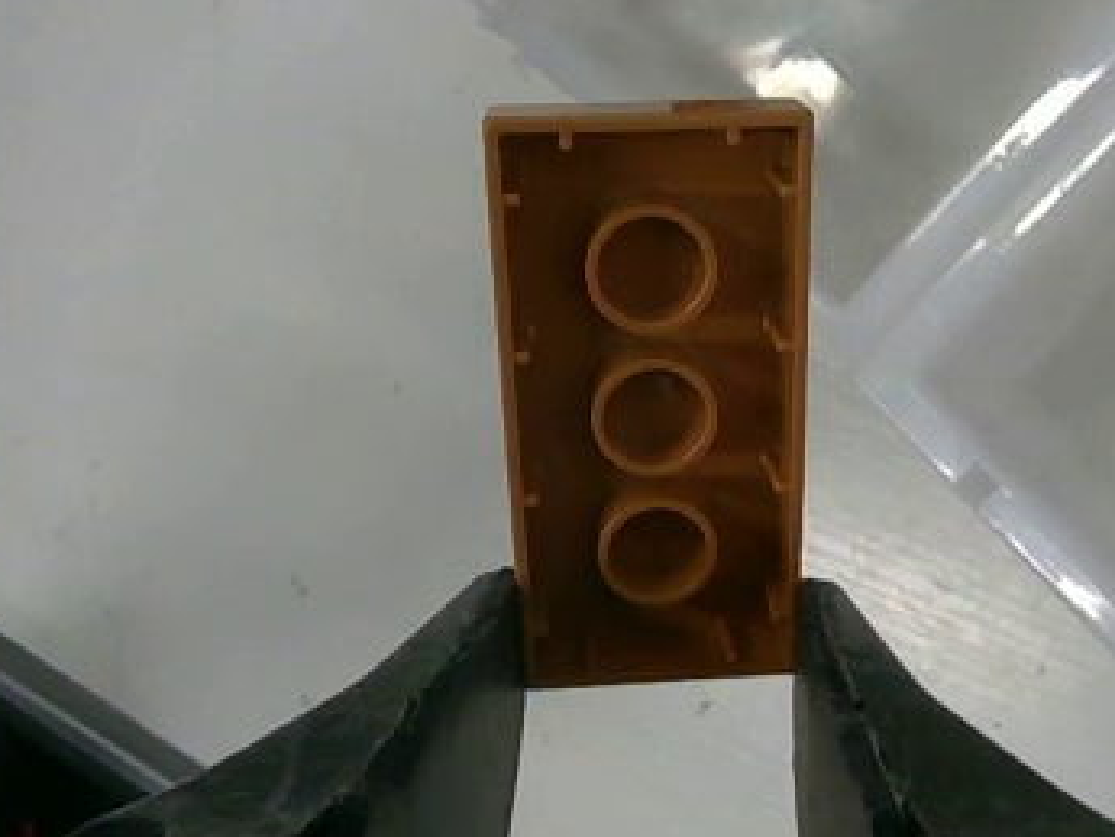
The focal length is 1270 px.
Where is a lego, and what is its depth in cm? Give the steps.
Pixel: (647, 221)
Edges: (507, 397), (804, 388)
Apparent span = √((804 - 507)² + (397 - 388)²) = 297 px
Physical span ≈ 3.0 cm
Depth = focal length × physical span / apparent span = 1270 × 3.0 / 297 = 12.8 cm
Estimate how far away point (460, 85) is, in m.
0.41
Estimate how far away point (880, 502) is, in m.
0.34
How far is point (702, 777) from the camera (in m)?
0.37
